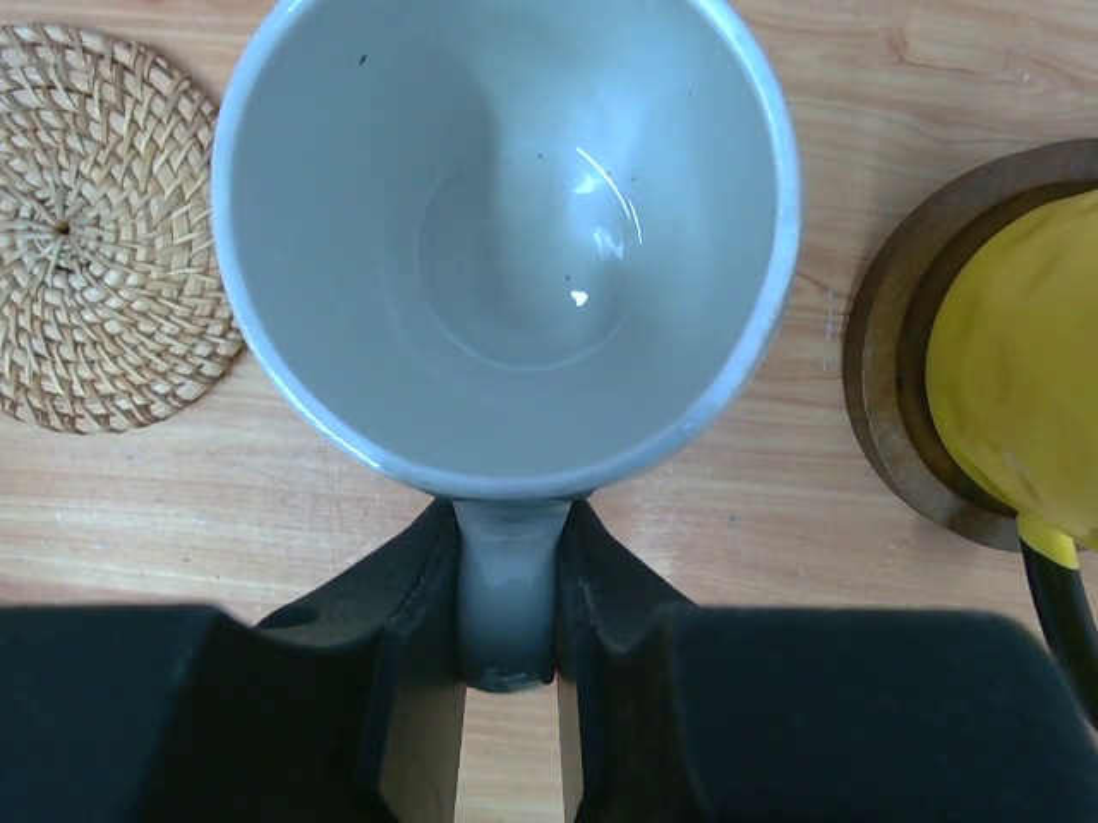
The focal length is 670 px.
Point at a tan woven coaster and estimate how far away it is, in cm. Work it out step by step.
Pixel: (120, 333)
Endpoints: (120, 40), (120, 431)
Span in pixels = 431 - 40 = 391 px
Actual span ≈ 10.3 cm
Distance from the camera = focal length * actual span / span in pixels = 670 * 10.3 / 391 = 17.6 cm
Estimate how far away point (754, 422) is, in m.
0.19
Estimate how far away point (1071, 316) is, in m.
0.12
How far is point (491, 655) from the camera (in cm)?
11.0
